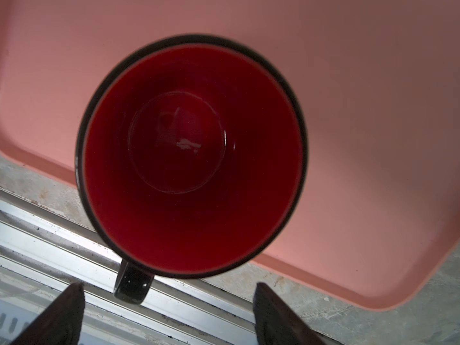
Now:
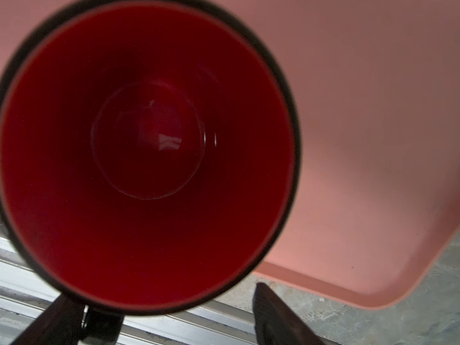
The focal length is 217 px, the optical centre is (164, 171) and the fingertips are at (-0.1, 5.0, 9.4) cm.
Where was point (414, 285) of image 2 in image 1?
[414, 292]
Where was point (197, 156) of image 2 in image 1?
[217, 159]
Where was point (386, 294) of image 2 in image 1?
[389, 298]
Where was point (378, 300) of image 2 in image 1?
[382, 303]
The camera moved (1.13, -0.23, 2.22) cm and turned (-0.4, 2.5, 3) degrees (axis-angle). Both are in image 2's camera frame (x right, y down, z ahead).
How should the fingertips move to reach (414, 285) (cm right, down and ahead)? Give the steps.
Match in image 1: (414, 292)
Lens distortion: small
Corrected for the turn = (414, 292) rotated by (0.4, -2.5, -3) degrees = (398, 272)
Parallax in x = 398 − 414 = -16 px
Pixels from centre = 398 − 164 = 234 px
Depth = (focal length × move right − pixels from centre × move ahead) ÷ parallax = (217 × 1.13 − 234 × 2.22) ÷ (-16) = (245.21 − 519.48) ÷ (-16) = -274.27 ÷ (-16) = 17.1 cm
Right of the camera ≈ 19.8 cm
Down from the camera ≈ 8.3 cm
Offset = (right, down, depth) − fingertips = (19.8, 8.3, 17.1) − (-0.1, 5.0, 9.4) = (19.9, 3.3, 7.7) cm
Would the fingertips close on that exact spot? no
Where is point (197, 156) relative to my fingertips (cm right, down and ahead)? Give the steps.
Match in image 1: (217, 159)
Lens distortion: small
Corrected for the turn = (217, 159) rotated by (0.4, -2.5, -3) degrees = (206, 155)
Parallax in x = 206 − 197 = 9 px, too small to triangulate
Depth ≈ 14.3 cm
Right of the camera = (x − centre x) × depth ÷ focal length = (197 − 164) × 14.3 ÷ 217 = 2.2 cm
Down from the camera = (y − centre y) × depth ÷ focal length = (156 − 171) × 14.3 ÷ 217 = -1.0 cm
Offset = (right, down, depth) − fingertips = (2.2, -1.0, 14.3) − (-0.1, 5.0, 9.4) = (2.3, -6.0, 4.9) cm
Would the fingertips close on that exact spot? no
